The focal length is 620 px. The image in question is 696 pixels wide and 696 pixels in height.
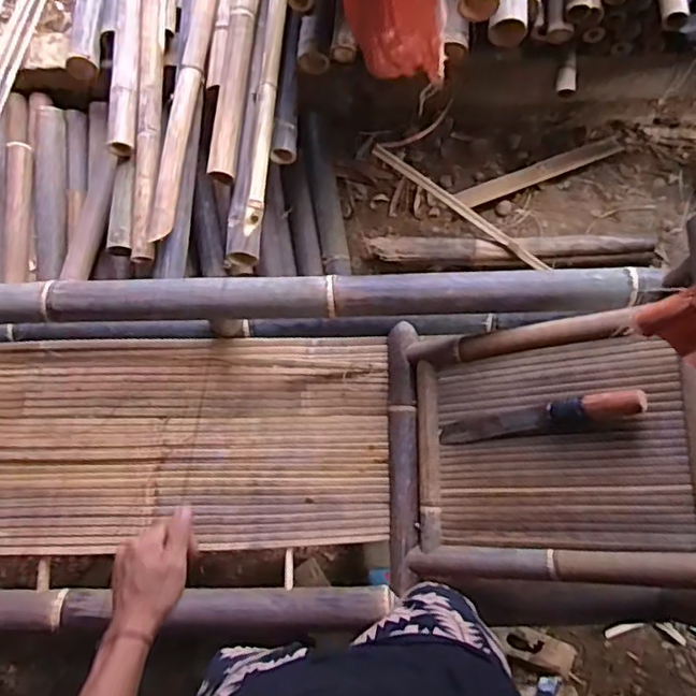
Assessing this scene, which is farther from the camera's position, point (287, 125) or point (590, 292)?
point (287, 125)

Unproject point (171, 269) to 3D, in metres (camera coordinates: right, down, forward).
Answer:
(-0.359, -0.160, 1.266)

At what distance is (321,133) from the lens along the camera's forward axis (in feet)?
5.029

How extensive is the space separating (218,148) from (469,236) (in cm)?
61.0

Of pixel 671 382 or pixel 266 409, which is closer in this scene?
pixel 671 382

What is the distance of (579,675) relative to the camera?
4.298 feet

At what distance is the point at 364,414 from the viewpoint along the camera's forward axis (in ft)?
3.776

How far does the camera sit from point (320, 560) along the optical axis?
139.0 cm

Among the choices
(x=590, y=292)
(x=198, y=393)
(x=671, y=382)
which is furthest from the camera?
(x=198, y=393)

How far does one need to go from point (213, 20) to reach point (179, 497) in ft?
3.389

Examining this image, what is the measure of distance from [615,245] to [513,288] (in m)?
0.559

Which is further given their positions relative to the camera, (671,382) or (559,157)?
(559,157)

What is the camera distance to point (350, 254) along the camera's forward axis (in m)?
1.534

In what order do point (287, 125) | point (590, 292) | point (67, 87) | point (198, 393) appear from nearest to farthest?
point (590, 292), point (198, 393), point (287, 125), point (67, 87)

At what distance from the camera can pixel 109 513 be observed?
1102mm

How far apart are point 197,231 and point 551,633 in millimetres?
1176

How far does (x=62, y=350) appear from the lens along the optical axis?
1171 mm

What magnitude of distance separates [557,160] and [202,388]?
1042mm

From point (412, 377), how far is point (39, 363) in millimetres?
699

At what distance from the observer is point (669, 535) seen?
87.1cm

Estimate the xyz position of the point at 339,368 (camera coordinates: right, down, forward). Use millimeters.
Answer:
(-15, 39, 1170)

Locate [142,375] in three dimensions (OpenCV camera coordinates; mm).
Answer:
(-380, 51, 1152)

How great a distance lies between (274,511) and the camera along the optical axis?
3.621ft
